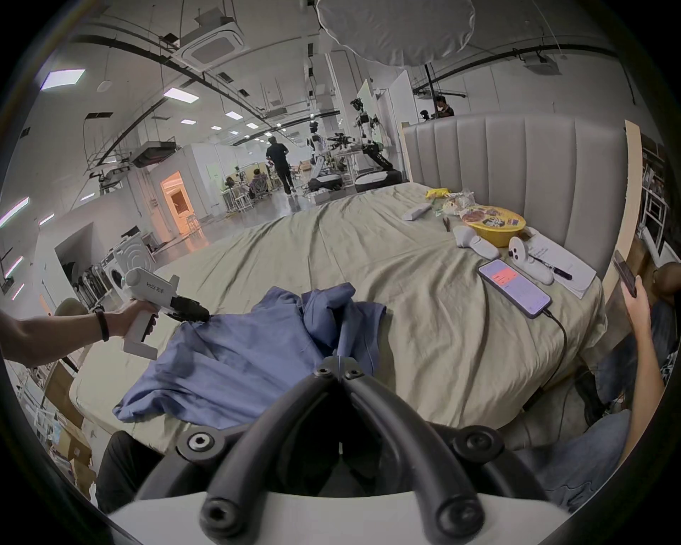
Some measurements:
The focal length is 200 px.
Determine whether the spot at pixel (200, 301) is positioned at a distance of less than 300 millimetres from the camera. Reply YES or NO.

NO

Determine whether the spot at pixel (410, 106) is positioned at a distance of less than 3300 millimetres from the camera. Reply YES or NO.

YES

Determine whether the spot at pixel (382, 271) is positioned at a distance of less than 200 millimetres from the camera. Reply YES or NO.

NO

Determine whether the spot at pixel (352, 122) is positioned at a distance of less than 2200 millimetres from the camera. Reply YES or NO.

NO

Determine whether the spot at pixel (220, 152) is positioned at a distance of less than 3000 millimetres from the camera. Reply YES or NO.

NO

